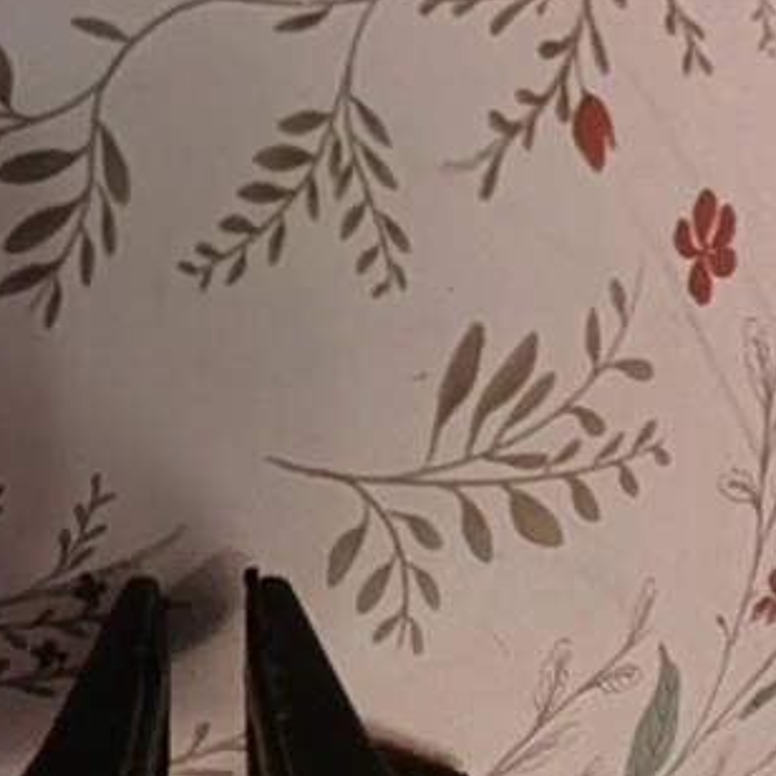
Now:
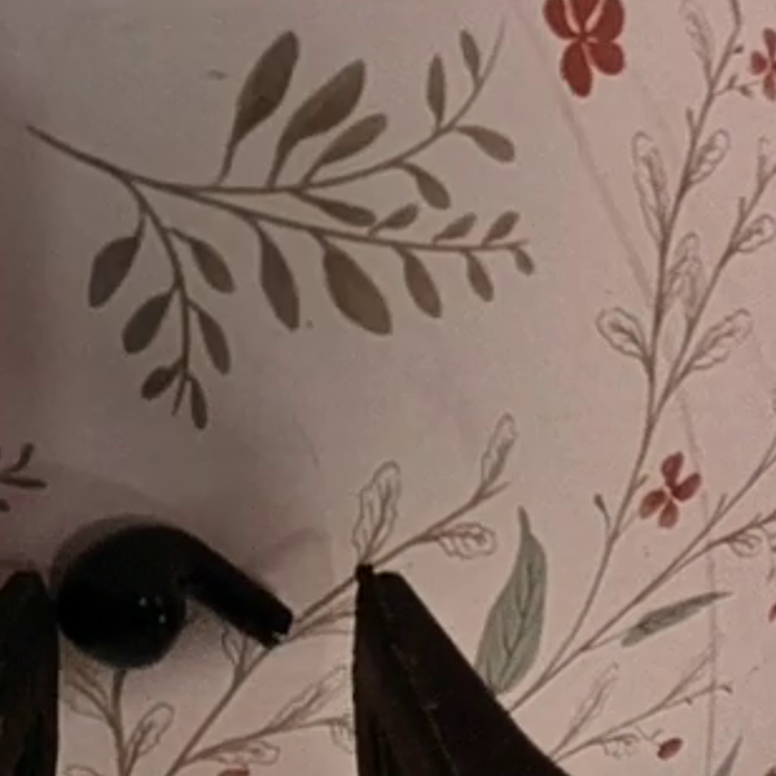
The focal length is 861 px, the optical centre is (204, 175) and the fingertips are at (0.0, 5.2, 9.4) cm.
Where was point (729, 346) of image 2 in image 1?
out of view
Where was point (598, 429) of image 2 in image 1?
[719, 566]
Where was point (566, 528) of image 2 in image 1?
[695, 647]
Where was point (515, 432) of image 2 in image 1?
[656, 588]
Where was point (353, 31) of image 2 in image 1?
[527, 307]
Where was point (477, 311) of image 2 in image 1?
[627, 506]
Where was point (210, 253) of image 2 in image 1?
[421, 522]
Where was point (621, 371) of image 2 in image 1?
[736, 517]
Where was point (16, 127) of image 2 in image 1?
[256, 460]
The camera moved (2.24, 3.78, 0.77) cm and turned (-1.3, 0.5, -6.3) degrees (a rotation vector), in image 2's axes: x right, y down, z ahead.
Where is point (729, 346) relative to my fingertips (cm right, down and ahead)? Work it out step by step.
Same point in image 1: out of view, so can't triangulate
Depth by eye ≈ 12.7 cm
Right of the camera ≈ 9.0 cm
Down from the camera ≈ 2.9 cm
From the fingertips = (right, down, depth) - fingertips = (9.0, 2.9, 12.7) - (0.0, 5.2, 9.4) = (9.0, -2.3, 3.3) cm
Would the fingertips close on that exact spot? no
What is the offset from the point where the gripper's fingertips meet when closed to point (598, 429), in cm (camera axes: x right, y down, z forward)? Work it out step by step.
Same point in image 1: (719, 566)
Lens distortion: too large to triangulate
Depth by eye ≈ 11.9 cm
Right of the camera ≈ 6.1 cm
Down from the camera ≈ 3.9 cm
From the fingertips = (right, down, depth) - fingertips = (6.1, 3.9, 11.9) - (0.0, 5.2, 9.4) = (6.1, -1.3, 2.5) cm
Would the fingertips close on that exact spot? no
